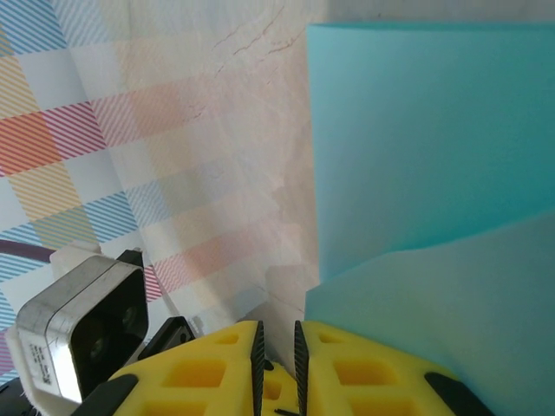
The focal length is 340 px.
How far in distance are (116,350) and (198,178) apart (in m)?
0.089

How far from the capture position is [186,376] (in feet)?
0.228

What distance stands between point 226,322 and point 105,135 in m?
0.407

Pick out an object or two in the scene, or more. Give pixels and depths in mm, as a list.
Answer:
- paper (434,139): 52 mm

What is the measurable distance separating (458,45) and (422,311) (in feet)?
0.145

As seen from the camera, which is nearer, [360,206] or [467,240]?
[467,240]

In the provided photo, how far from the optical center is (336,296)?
0.082 meters

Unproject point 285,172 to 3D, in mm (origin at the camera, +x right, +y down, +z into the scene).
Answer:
(4, -11, 98)

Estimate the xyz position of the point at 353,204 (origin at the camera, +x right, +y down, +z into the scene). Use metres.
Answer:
(0.017, -0.001, 0.074)

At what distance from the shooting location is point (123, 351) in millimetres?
154

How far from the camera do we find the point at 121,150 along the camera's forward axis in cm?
42.1

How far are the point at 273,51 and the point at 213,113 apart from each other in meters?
0.050

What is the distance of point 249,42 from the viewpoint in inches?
3.50

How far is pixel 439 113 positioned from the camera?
50 mm

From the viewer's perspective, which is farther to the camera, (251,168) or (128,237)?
(128,237)

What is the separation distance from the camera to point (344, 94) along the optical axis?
66 millimetres

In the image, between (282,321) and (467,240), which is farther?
(282,321)

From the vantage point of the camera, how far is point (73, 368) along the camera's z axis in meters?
0.124
